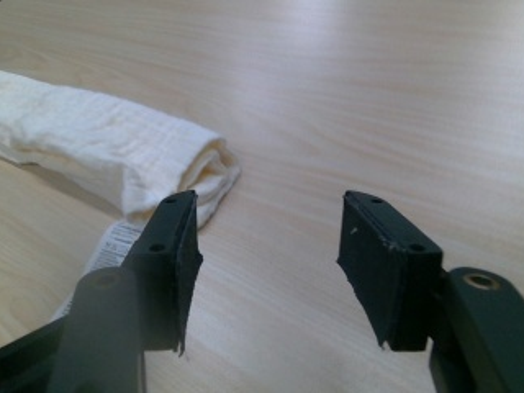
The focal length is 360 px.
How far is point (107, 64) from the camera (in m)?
0.349
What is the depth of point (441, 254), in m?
0.069
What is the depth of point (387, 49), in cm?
29.0
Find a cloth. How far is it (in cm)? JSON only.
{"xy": [136, 154], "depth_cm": 20.3}
